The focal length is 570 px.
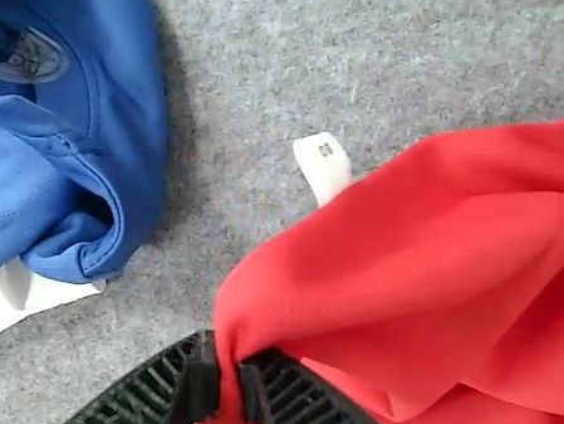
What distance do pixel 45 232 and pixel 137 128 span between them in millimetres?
48

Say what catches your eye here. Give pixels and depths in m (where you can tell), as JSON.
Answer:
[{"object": "red shirt", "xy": [489, 273]}, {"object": "small white tag", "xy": [323, 164], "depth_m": 0.213}]

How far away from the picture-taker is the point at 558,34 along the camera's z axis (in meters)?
0.205

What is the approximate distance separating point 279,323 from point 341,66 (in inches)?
4.77

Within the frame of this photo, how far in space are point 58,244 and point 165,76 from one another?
0.082m

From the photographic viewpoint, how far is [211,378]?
117 millimetres

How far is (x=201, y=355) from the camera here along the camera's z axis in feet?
0.388

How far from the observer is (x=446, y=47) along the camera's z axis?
21.1 centimetres

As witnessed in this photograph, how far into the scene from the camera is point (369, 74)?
0.214 metres

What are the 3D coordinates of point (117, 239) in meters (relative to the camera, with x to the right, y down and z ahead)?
(-0.050, 0.008, 0.170)

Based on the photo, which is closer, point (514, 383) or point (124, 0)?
point (514, 383)

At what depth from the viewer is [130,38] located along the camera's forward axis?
0.703 ft

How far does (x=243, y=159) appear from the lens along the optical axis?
22.0cm

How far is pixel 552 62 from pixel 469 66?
0.088 feet

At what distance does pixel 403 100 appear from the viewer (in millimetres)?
211

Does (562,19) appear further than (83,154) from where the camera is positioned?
Yes

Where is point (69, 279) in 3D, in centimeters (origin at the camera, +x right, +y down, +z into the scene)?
(-6.8, 2.2, 18.0)

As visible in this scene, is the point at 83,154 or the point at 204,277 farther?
the point at 204,277
